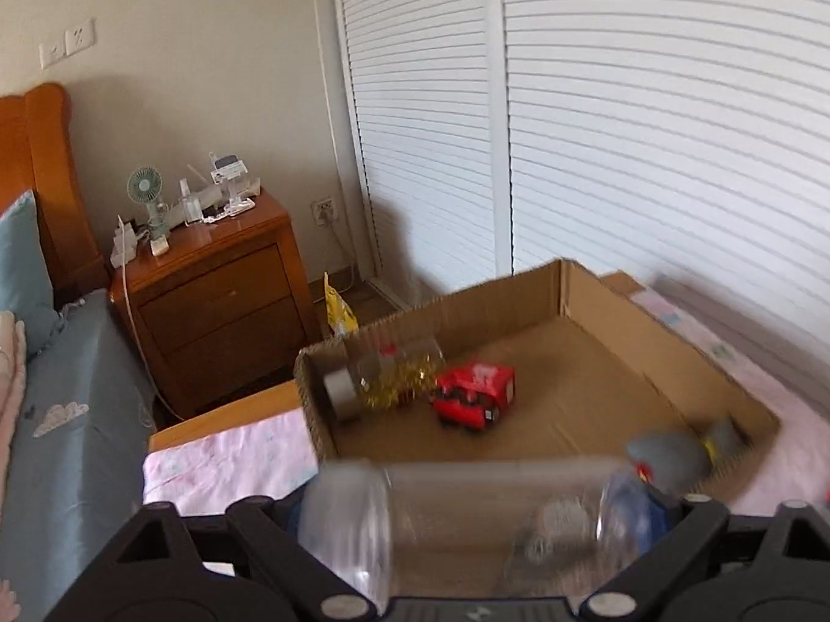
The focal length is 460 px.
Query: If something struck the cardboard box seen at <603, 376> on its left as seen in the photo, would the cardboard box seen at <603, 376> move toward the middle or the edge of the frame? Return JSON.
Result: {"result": "the edge"}
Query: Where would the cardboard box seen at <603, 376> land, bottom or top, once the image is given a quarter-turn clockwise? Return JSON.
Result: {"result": "bottom"}
